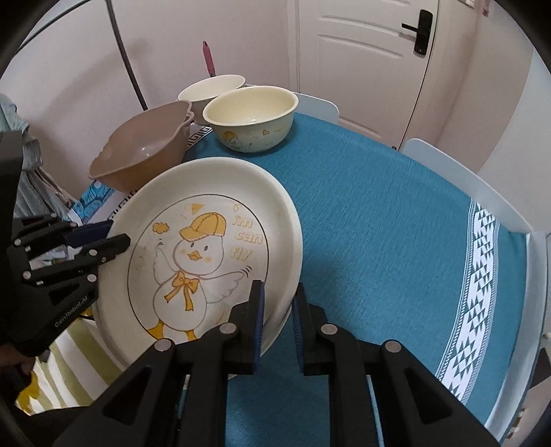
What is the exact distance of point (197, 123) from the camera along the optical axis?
0.978 ft

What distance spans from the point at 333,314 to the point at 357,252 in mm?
57

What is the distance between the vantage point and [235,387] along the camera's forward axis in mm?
129

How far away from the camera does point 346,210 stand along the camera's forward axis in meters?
0.193

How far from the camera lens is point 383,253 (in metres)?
0.169

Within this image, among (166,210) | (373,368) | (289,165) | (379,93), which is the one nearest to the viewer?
(373,368)

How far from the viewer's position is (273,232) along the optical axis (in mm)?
161

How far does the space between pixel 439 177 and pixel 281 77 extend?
1236mm

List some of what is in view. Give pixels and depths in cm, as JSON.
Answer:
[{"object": "pink handle", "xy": [208, 58], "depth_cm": 42.4}, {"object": "desk", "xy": [396, 224], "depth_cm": 18.2}]

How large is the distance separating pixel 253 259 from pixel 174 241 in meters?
0.076

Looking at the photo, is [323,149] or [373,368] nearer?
[373,368]

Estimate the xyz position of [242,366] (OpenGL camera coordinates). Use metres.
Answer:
(-0.012, -0.048, -0.065)

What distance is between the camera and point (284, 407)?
118mm

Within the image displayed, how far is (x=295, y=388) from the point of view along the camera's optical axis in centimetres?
12.6

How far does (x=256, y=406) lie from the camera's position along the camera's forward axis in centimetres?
12.0

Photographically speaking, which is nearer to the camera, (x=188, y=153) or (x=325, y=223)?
(x=325, y=223)

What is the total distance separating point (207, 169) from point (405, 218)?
19.7 centimetres

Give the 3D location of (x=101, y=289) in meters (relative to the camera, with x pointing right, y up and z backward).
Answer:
(-0.151, -0.048, -0.134)
